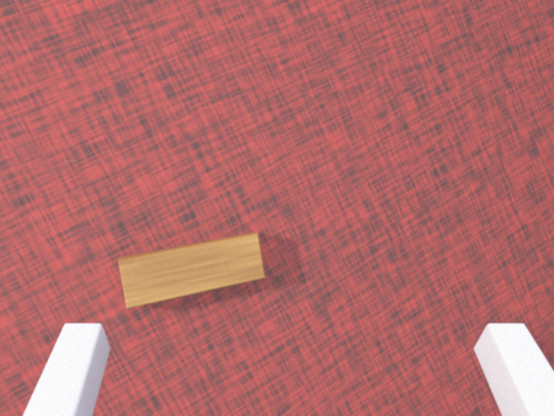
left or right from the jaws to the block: left
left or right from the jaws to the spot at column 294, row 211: right
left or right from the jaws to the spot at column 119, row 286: left
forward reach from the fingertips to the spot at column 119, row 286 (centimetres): 8
